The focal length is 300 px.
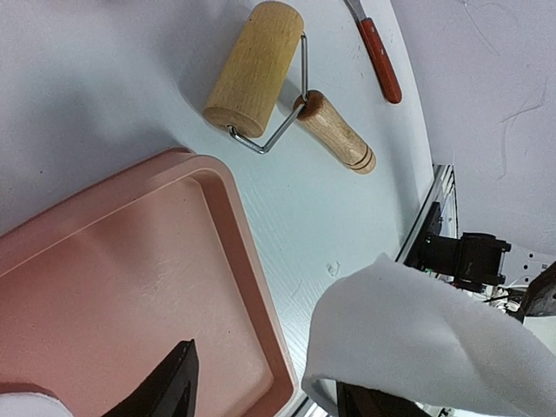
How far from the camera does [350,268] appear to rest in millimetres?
326

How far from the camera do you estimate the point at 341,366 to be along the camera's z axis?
0.251 ft

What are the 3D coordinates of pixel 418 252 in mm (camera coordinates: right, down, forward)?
(237, 79, 430)

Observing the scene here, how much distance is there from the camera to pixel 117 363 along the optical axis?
0.454ft

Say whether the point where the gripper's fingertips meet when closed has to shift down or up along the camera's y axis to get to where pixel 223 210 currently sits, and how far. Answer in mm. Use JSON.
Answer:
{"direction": "up", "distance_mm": 48}

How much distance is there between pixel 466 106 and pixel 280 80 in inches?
16.19

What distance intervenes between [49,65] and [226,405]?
261mm

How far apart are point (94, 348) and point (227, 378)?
10.6 cm

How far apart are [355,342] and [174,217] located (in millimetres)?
117

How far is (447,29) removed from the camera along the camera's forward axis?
1.139ft

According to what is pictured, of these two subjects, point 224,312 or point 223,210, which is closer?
point 223,210

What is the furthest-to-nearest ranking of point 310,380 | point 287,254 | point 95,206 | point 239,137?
1. point 287,254
2. point 239,137
3. point 95,206
4. point 310,380

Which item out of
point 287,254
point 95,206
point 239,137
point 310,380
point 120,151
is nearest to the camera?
point 310,380

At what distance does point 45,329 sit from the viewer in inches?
4.37

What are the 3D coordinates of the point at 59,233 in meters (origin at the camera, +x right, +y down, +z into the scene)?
(-0.088, 0.013, 0.101)

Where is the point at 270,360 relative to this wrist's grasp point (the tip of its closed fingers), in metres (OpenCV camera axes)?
(0.000, 0.076, 0.125)

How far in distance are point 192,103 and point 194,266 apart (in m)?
0.101

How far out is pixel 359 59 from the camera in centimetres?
30.1

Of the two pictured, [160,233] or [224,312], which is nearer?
[160,233]

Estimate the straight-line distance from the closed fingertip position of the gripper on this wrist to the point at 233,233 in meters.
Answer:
0.086

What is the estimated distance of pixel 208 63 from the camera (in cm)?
18.0

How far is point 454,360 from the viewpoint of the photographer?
6.9 centimetres

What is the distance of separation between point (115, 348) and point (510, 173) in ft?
2.031

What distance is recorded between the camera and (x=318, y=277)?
0.285 meters

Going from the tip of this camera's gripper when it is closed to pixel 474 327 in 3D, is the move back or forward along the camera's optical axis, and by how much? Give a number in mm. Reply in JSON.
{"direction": "back", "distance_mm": 21}

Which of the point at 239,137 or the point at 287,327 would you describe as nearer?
the point at 239,137

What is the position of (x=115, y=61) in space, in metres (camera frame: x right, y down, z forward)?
(-0.087, -0.080, 0.139)
